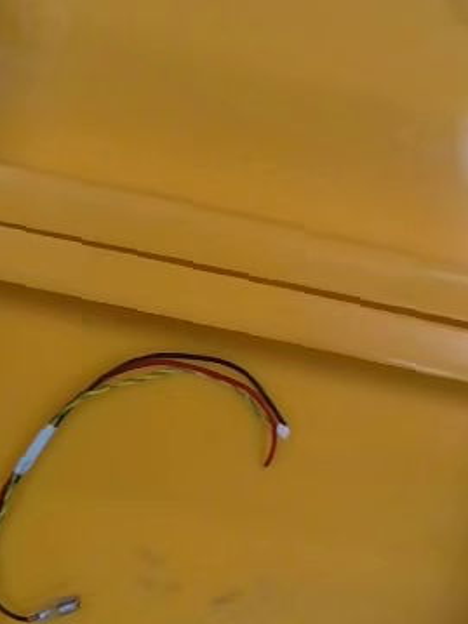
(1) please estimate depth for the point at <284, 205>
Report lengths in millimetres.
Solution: ~263 millimetres
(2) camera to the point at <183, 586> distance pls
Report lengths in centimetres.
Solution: ~27.3 centimetres
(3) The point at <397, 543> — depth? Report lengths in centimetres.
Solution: ~28.3 centimetres
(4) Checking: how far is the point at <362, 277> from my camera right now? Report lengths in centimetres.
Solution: ~20.4 centimetres
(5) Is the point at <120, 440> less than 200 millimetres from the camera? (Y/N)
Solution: N
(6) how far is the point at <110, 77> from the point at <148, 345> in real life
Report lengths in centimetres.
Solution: ~9.8 centimetres
